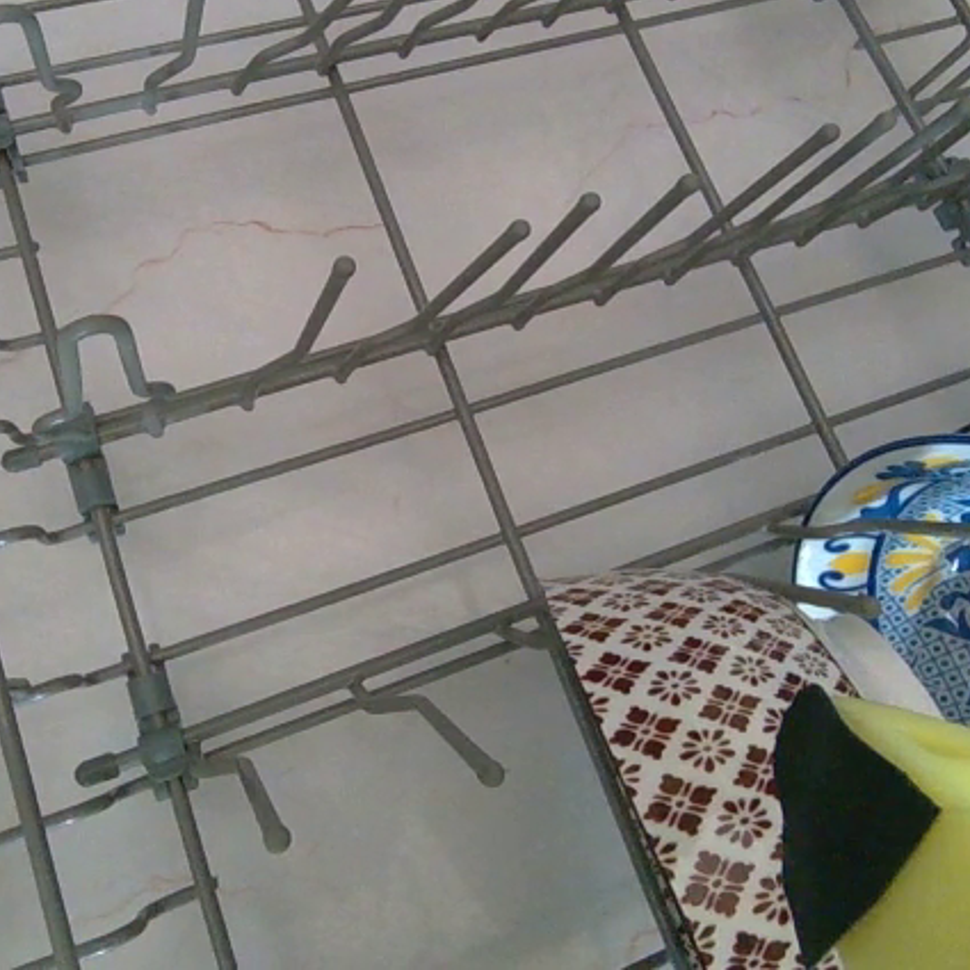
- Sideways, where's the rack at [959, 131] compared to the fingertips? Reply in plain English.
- Roughly 20.9 centimeters to the right for the rack.
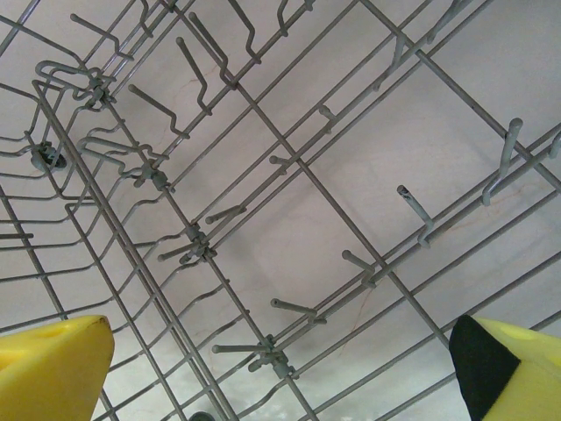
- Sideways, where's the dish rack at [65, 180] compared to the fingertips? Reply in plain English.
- Roughly 24.0 centimeters to the left for the dish rack.
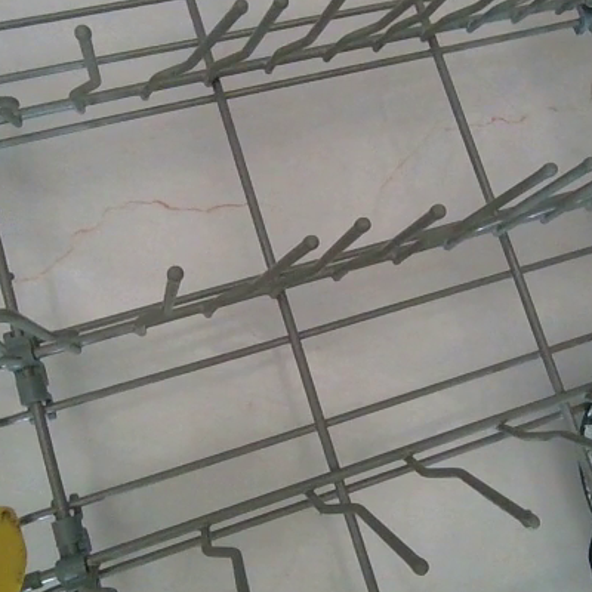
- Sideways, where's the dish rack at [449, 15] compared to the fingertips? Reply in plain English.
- Roughly 6.8 centimeters to the right for the dish rack.
